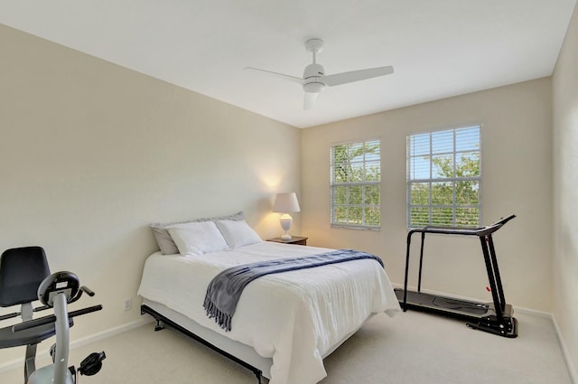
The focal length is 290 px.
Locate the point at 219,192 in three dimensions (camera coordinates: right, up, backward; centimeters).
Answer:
(-97, 0, -399)

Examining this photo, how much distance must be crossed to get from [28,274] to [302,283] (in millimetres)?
2071

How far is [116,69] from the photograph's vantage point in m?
2.96

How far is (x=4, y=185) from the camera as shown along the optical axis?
2.30 m

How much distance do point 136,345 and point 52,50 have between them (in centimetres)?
277

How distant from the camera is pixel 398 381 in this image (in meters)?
2.14

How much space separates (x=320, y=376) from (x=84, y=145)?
9.28 ft

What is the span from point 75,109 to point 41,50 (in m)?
0.52

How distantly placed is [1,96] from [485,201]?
16.5 ft

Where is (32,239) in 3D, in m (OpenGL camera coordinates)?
(-2.15, -0.40, -2.42)

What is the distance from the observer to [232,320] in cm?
211

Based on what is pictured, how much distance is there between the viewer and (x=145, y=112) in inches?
126

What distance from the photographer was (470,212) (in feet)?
12.3

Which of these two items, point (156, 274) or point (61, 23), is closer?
point (61, 23)

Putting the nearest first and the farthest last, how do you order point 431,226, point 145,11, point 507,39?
point 145,11 → point 507,39 → point 431,226

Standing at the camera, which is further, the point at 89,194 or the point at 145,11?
the point at 89,194

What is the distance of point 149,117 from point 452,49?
3.15 m

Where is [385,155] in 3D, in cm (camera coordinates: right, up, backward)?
(149, 56, -445)

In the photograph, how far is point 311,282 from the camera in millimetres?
2131

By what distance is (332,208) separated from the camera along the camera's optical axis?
16.7ft

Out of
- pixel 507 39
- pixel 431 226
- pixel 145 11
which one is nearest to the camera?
pixel 145 11

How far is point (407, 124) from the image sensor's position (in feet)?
13.8
